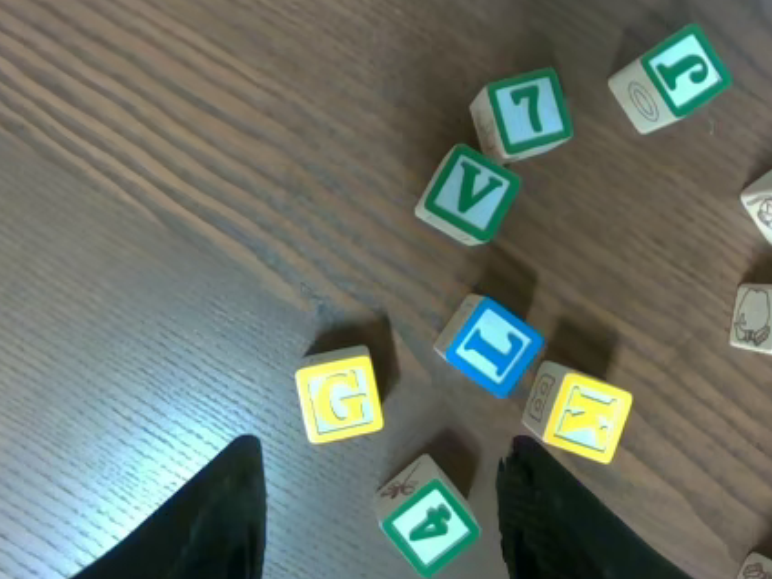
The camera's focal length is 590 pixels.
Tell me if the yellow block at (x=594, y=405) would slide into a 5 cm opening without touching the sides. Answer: Yes
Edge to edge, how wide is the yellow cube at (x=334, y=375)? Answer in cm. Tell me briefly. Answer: Roughly 3.0 cm.
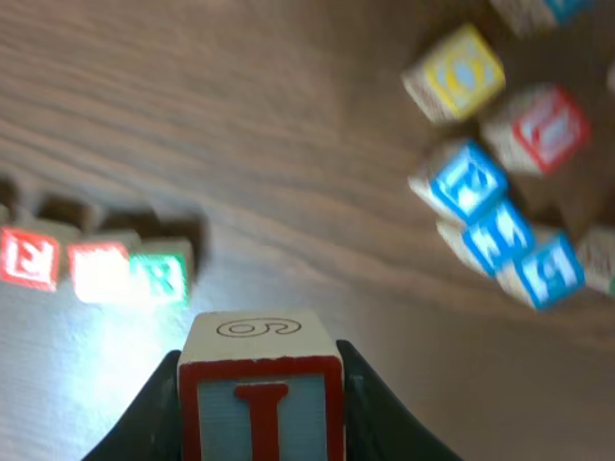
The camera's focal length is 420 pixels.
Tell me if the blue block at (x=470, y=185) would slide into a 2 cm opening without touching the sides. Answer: No
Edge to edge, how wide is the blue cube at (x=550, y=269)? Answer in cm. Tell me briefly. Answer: Roughly 3.0 cm.
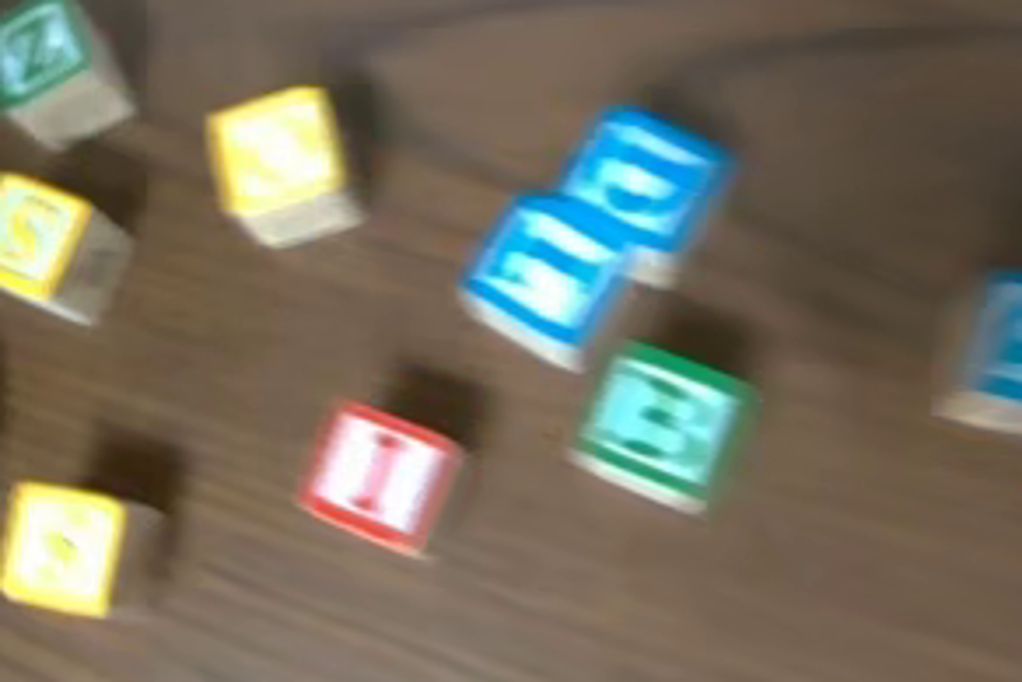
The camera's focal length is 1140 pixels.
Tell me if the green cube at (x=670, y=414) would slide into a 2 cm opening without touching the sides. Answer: No
